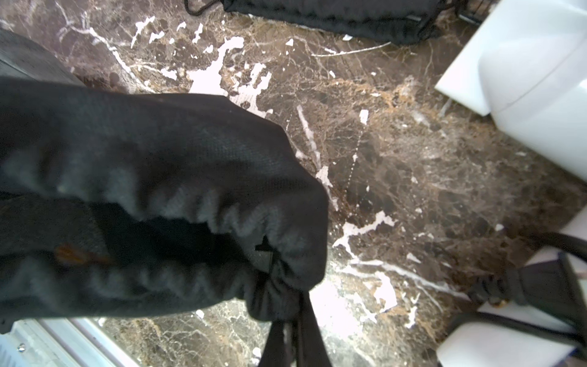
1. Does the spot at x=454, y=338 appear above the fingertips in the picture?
no
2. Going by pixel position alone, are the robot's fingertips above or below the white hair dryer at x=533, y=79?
below
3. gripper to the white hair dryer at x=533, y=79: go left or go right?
right
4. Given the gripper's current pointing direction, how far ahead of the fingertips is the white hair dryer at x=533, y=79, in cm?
5.6
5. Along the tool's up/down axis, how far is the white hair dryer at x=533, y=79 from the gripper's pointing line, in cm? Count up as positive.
8.6
